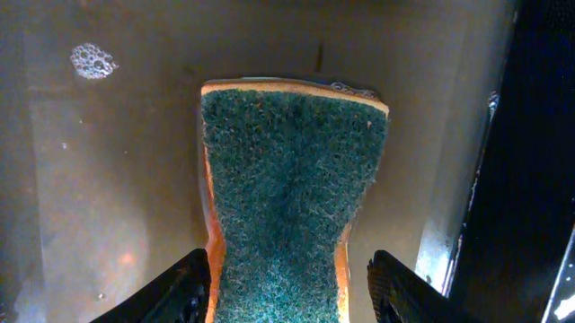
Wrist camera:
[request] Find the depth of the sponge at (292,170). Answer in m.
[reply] ~0.082 m
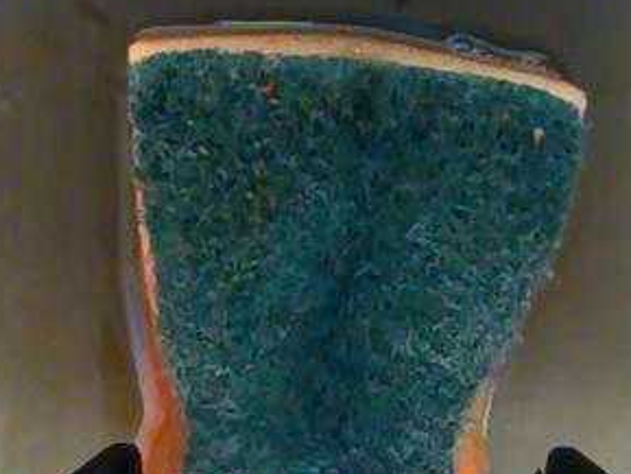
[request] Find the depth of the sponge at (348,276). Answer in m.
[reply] ~0.082 m
